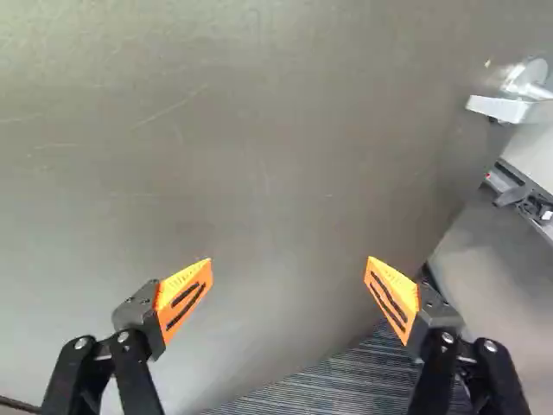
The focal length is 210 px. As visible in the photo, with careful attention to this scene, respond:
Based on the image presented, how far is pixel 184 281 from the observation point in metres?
0.145

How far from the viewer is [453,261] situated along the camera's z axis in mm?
1080

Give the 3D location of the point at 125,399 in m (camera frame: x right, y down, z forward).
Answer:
(-0.061, 0.071, 0.077)

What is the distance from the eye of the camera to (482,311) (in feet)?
2.950

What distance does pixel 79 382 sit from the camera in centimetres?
8.3

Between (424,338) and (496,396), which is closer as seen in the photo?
(496,396)

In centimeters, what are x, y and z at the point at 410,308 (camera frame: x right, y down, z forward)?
(7.4, 5.4, 12.0)

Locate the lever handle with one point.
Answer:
[527, 82]

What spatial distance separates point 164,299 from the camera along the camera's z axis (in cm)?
12.6

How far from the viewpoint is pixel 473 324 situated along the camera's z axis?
927 mm

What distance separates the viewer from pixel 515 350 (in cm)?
74.8

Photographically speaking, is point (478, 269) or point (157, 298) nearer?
point (157, 298)

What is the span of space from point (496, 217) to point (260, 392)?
125.0 cm

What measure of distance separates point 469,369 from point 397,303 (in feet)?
0.142

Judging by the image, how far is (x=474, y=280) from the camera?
3.143 feet

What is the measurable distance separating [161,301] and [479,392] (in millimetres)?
173

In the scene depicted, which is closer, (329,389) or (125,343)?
(125,343)

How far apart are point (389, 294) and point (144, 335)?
15.2cm
